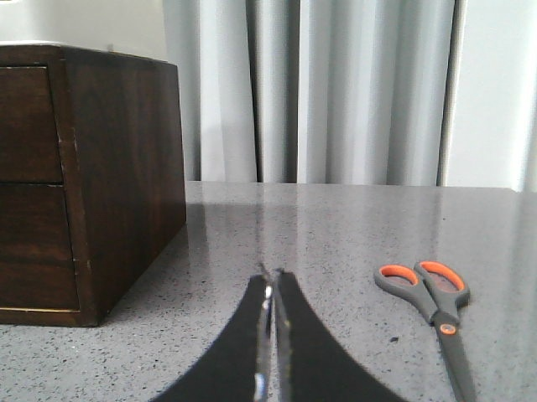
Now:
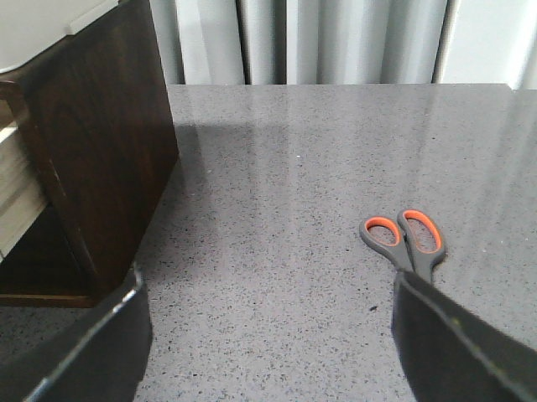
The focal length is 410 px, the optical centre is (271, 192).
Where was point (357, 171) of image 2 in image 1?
[369, 237]
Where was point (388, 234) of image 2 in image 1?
[404, 281]
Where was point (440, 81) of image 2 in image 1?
[445, 185]
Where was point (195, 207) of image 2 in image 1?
[200, 257]
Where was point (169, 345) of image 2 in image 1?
[155, 363]
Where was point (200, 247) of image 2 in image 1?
[201, 286]
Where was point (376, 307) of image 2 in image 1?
[397, 339]
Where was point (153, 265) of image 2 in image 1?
[147, 298]
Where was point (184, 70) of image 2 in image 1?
[201, 169]
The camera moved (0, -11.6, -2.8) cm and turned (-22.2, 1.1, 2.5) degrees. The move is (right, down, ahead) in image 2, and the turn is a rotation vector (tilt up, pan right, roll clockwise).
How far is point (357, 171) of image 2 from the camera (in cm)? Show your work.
Same point in image 1: (369, 237)
Lens distortion: small
Without the rotation = (369, 237) rotated by (22.2, -1.1, -2.5) degrees = (362, 71)
Shift in y = 71 − 171 = -100 px
Pixels from centre = 71 − 192 = -121 px
Depth = (focal length × move down − pixels from centre × move ahead) / shift = (410 × (-11.6) − (-121) × (-2.8)) / (-100) = (-4756 − 338.8) / (-100) = -5094.8 / (-100) = 50.9 cm
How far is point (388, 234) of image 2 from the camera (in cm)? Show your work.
Same point in image 1: (404, 281)
Lens distortion: small
Without the rotation = (404, 281) rotated by (22.2, -1.1, -2.5) degrees = (395, 114)
Shift in y = 114 − 234 = -120 px
Pixels from centre = 114 − 192 = -78 px
Depth = (focal length × move down − pixels from centre × move ahead) / shift = (410 × (-11.6) − (-78) × (-2.8)) / (-120) = (-4756 − 218.4) / (-120) = -4974.4 / (-120) = 41.5 cm
